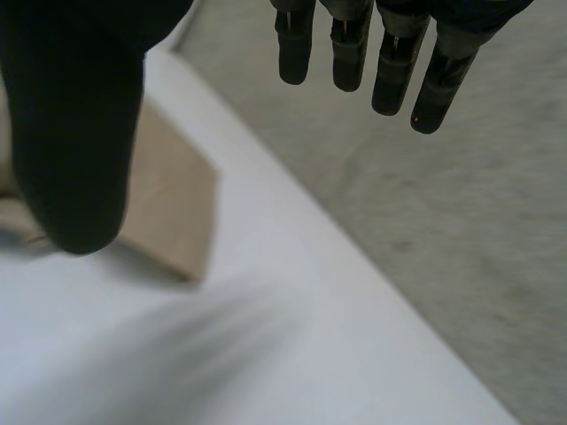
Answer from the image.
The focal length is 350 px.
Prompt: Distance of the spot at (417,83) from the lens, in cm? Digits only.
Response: 64

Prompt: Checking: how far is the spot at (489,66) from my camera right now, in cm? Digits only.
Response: 57

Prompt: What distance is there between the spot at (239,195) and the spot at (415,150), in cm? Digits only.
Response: 34

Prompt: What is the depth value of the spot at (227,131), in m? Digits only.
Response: 0.77

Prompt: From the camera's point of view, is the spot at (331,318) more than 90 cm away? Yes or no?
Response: no

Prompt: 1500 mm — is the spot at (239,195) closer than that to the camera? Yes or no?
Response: yes

